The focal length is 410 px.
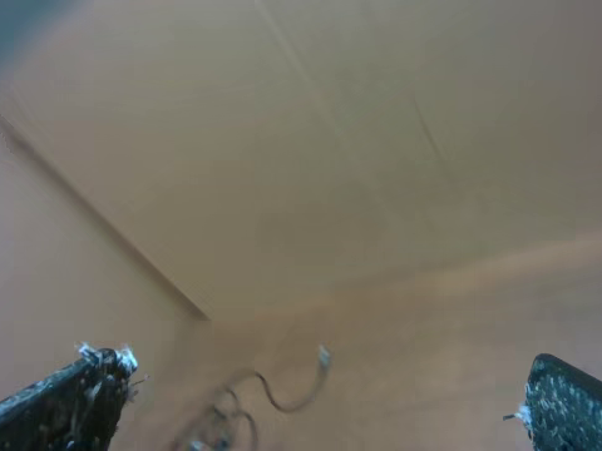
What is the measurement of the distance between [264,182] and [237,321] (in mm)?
508

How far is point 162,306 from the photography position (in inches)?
47.12

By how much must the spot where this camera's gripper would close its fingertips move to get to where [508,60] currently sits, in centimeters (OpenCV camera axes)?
(28.8, -26.9, 46.0)

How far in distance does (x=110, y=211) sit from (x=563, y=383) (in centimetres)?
112.0

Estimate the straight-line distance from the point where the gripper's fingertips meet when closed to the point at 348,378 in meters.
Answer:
0.730

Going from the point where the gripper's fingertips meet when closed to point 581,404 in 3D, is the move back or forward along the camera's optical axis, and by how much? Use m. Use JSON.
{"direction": "back", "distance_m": 0.022}

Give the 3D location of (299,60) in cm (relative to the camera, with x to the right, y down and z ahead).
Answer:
(-0.2, -26.6, 65.7)

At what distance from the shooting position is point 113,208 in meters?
1.051

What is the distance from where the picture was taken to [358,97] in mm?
661

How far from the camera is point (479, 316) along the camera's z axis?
2.280ft

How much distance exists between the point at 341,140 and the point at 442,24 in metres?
0.247

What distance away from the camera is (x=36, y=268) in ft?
3.165

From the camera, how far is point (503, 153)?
63.8 cm

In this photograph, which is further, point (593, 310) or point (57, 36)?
point (57, 36)

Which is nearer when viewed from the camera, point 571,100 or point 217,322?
point 571,100

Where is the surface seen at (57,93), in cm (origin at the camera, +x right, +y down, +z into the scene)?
(-50.2, -27.4, 87.2)

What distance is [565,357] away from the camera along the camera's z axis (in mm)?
554

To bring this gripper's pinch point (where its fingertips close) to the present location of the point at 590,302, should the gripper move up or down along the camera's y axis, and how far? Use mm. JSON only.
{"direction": "down", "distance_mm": 84}

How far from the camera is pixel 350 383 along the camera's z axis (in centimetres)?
75.7

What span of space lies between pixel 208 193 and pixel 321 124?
326mm

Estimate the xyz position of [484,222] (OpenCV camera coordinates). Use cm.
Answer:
(34.0, -0.6, 72.8)

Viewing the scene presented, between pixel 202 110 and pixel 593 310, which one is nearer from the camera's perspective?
pixel 593 310

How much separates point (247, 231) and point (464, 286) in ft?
1.585

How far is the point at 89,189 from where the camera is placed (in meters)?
1.034

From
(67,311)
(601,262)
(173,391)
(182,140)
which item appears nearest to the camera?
(601,262)

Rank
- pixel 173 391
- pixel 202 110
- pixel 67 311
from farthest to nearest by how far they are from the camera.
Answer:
pixel 173 391 > pixel 67 311 > pixel 202 110

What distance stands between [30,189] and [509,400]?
1070 millimetres
